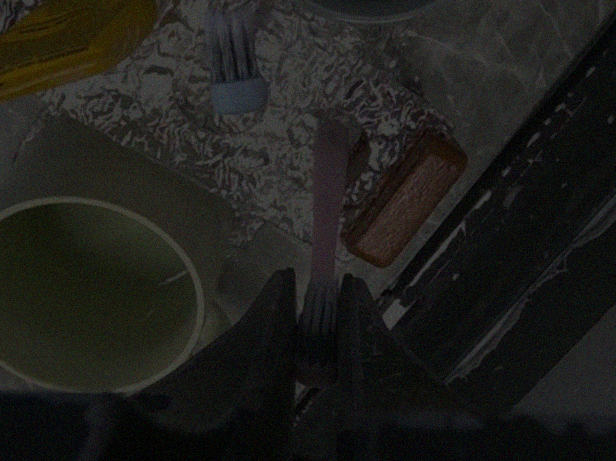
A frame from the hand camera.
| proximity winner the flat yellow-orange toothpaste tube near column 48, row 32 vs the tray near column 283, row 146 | the flat yellow-orange toothpaste tube |
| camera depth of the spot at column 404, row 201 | 241 millimeters |
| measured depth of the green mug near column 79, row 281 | 318 millimeters |
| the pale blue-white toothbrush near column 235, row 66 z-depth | 106 millimeters |
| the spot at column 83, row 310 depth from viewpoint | 299 millimeters |
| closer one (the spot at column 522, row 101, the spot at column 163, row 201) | the spot at column 163, row 201 |
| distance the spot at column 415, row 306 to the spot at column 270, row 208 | 142 millimeters |
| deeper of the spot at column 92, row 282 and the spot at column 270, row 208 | the spot at column 92, row 282 |
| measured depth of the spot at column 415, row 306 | 363 millimeters |
